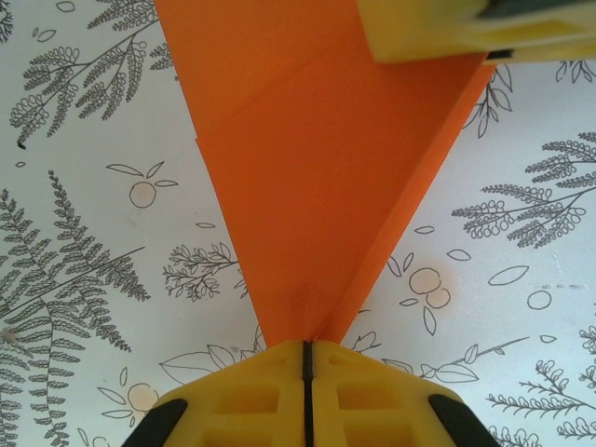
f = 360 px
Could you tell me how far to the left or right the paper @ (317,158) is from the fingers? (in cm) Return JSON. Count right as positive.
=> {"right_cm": 0.2}
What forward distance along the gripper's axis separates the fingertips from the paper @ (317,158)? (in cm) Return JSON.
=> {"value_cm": 2.2}
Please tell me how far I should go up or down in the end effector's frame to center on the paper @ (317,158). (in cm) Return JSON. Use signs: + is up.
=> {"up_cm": 4.6}
